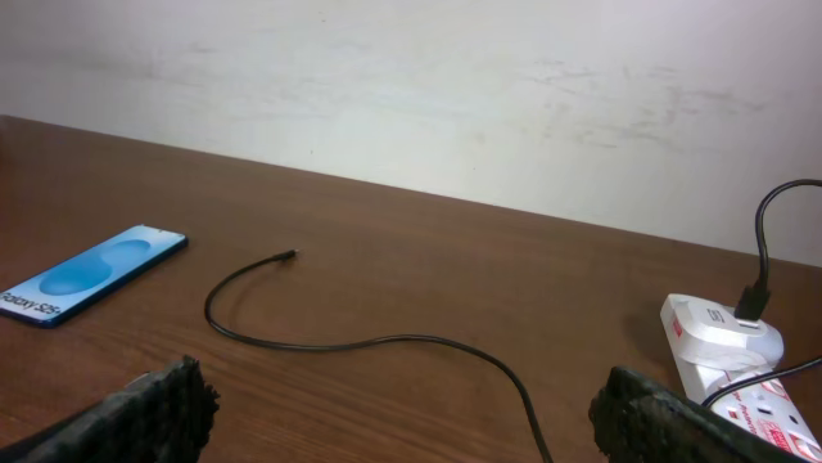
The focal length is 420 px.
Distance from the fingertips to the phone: 0.41 m.
